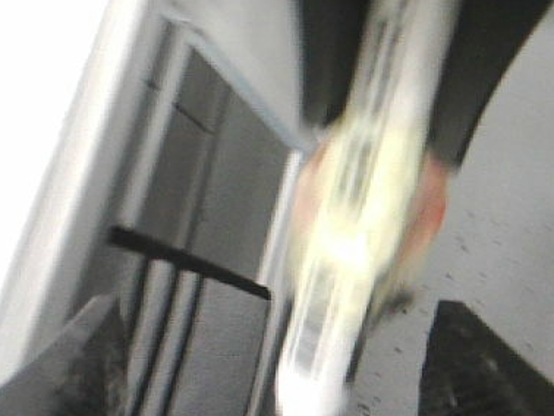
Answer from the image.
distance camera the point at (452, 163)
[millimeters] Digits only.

115

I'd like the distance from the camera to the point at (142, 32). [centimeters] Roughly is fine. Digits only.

34

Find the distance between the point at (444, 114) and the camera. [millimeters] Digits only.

108

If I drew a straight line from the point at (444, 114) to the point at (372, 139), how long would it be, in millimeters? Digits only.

12

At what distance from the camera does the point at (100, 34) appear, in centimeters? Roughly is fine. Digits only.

32

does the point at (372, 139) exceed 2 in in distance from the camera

Yes.

